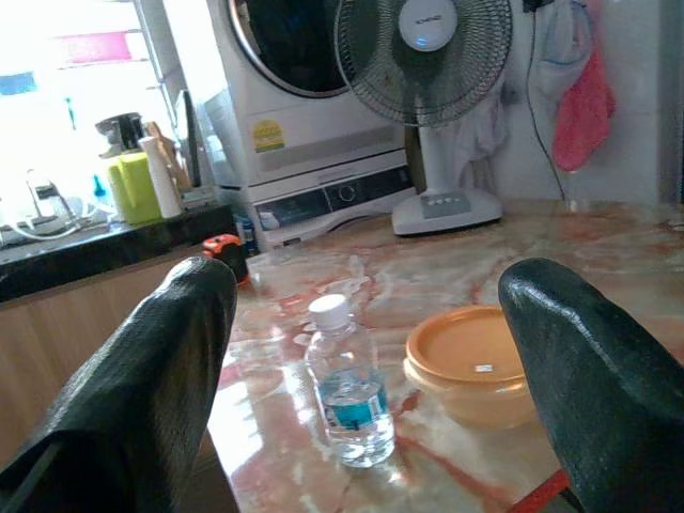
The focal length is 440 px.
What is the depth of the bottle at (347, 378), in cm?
35.8
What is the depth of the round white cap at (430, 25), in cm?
82.4
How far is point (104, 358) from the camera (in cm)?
6.3
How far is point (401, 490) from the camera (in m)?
0.328
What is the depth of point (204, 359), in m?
0.082
